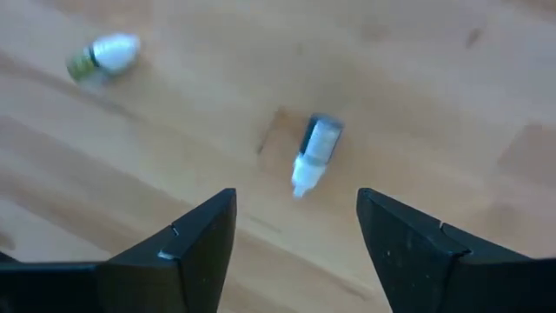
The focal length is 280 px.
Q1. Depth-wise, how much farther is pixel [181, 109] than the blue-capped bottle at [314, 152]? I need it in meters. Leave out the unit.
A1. 0.030

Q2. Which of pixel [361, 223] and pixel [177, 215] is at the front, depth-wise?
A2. pixel [361, 223]

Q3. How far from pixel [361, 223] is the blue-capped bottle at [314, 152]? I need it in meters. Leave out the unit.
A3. 0.058

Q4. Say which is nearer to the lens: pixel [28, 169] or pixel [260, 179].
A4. pixel [260, 179]

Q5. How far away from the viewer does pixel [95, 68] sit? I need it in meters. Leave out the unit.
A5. 0.170

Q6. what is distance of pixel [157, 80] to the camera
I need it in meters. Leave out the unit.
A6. 0.181

